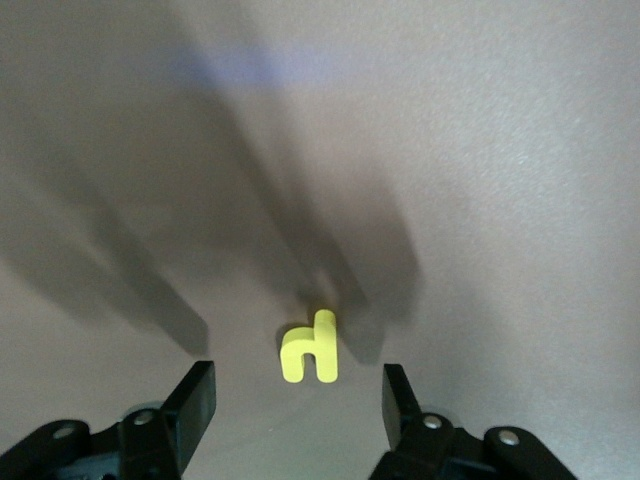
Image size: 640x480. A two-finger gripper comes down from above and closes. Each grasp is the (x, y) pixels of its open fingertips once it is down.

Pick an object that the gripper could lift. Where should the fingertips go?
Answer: [[256, 344], [363, 346]]

